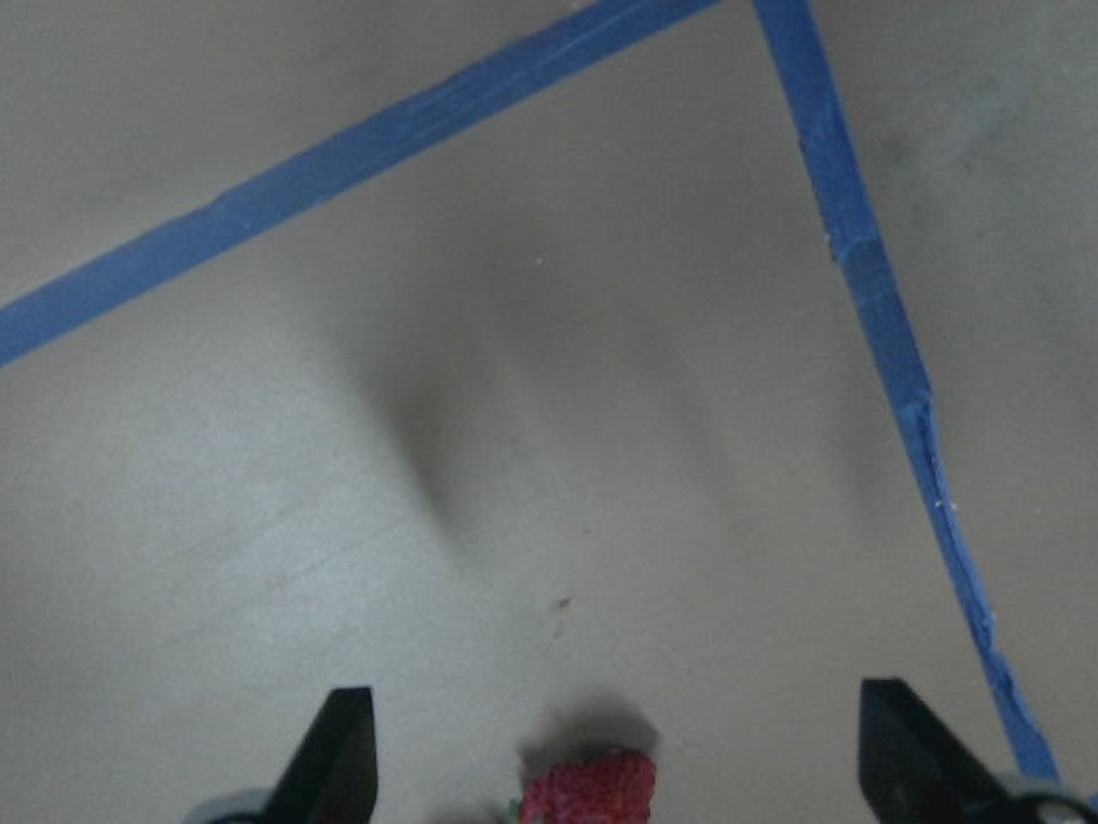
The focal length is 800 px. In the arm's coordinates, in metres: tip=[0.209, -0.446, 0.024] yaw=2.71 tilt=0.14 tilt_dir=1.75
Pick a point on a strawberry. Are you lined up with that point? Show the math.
Strawberry: pixel (604, 790)
Where the gripper would land: (592, 627)
Gap right in the image ≈ 0.000 m
Gap up in the image ≈ -0.033 m
Image right, in the arm's axes = (cos(yaw), sin(yaw)) = (cos(2.71), sin(2.71)) = (-0.908, 0.418)
Image up, in the arm's axes = (-sin(yaw), cos(yaw)) = (-0.418, -0.908)
Move = gap right × image right + gap up × image up = 0.000 × (-0.908, 0.418) + (-0.033) × (-0.418, -0.908) = (0.014, 0.030) m
Goal = tip + move = (0.209, -0.446) + (0.014, 0.030) = (0.223, -0.416) m
Distance to move = √(0.014² + 0.030²) = 0.033 m
Lined up (within 0.02 m)? 0.033 ≥ 0.02, so no
